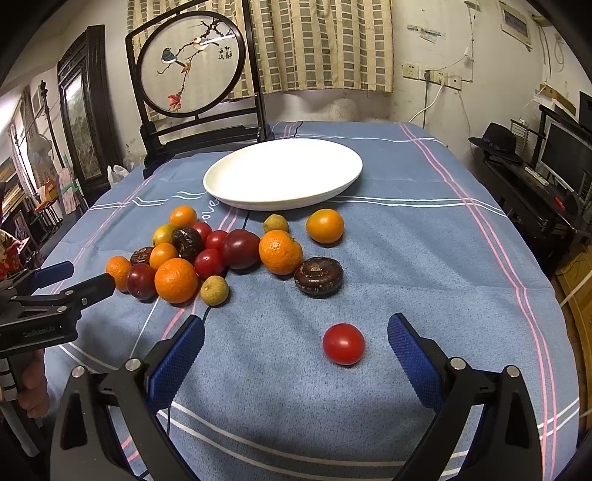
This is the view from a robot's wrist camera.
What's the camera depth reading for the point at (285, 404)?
The camera is 0.132 metres from the point at (285, 404).
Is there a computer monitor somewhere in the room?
Yes, on the right.
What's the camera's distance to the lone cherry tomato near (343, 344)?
About 0.141 metres.
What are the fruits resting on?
The fruits are resting on a table covered with a striped cloth.
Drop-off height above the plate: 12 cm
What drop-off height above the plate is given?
12 cm
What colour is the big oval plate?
The big oval plate is white.
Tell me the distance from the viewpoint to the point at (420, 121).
Its depth is about 0.908 metres.
